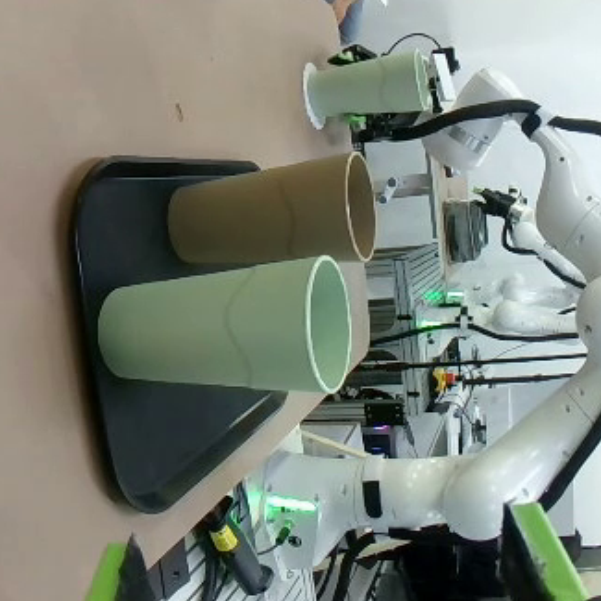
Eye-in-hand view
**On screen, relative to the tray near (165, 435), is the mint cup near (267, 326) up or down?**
up

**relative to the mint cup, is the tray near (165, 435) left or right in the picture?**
left

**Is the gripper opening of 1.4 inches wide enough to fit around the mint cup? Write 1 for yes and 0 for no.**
0

